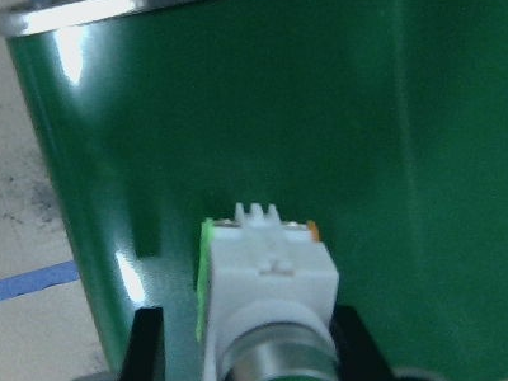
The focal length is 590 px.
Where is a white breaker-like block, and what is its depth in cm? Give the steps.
Pixel: (272, 271)
Edge pixels: (209, 296), (334, 302)
Apparent span = √((334 - 209)² + (302 - 296)²) = 125 px
Physical span ≈ 2.9 cm
Distance = focal length × physical span / apparent span = 590 × 2.9 / 125 = 13.7 cm
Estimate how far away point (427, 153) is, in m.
0.17
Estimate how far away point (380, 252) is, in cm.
18.2
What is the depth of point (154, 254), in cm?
17.5
